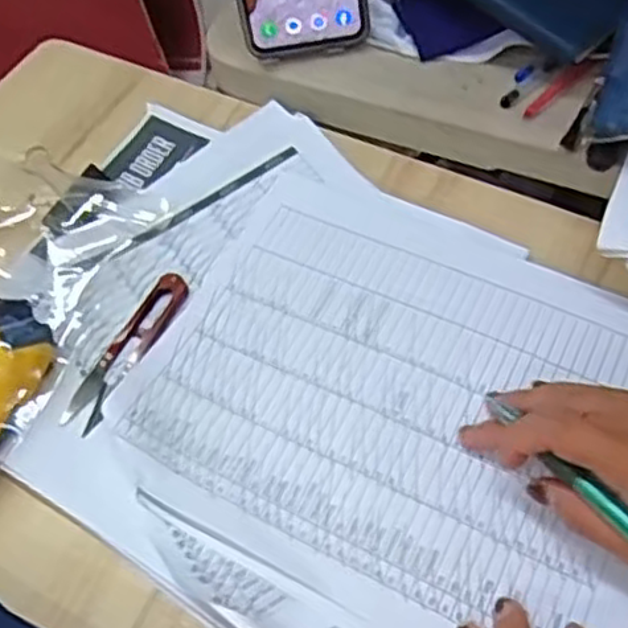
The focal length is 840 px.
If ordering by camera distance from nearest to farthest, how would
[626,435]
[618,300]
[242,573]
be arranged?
[626,435]
[242,573]
[618,300]

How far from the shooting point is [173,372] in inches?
18.47

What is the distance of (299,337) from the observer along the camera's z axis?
47.4 centimetres

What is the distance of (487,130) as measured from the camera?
1.631 ft

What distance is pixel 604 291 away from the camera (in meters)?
0.466

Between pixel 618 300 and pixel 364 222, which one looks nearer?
pixel 618 300

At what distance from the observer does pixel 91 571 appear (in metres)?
0.428

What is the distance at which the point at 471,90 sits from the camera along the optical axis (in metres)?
0.513

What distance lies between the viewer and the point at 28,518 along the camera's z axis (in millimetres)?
439

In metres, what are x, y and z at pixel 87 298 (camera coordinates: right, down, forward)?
(-0.133, -0.010, 0.502)

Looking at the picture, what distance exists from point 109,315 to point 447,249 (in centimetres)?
20.2

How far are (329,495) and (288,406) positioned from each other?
54 millimetres

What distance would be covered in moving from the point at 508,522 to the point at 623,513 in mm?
64

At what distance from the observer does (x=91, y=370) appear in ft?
1.580

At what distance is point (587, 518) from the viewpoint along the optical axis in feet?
1.226

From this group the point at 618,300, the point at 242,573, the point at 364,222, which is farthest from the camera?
the point at 364,222

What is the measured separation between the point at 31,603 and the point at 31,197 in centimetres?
25.3

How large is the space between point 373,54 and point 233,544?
0.321 m

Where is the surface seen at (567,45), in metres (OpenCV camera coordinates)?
(0.148, -0.156, 0.478)

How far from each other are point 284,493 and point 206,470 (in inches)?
1.65

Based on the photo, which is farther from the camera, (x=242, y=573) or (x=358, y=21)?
(x=358, y=21)

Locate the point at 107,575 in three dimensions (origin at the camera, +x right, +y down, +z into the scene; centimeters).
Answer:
(-10.1, 12.8, 42.6)

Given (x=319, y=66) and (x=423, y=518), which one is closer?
(x=423, y=518)
